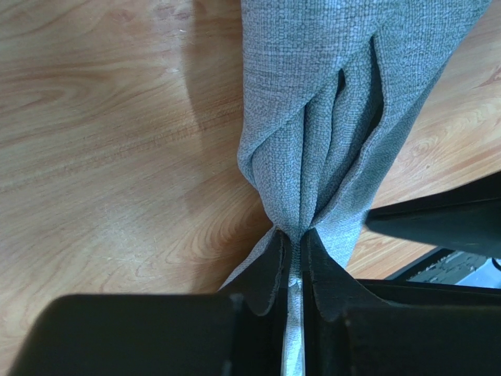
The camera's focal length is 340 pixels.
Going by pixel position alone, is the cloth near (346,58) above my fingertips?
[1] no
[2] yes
[2]
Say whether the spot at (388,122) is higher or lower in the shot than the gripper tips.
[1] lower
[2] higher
[2]
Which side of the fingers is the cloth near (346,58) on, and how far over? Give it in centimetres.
right: 1.4 centimetres
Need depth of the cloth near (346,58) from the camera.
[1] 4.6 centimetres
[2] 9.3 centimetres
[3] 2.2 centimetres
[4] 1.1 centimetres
[2]
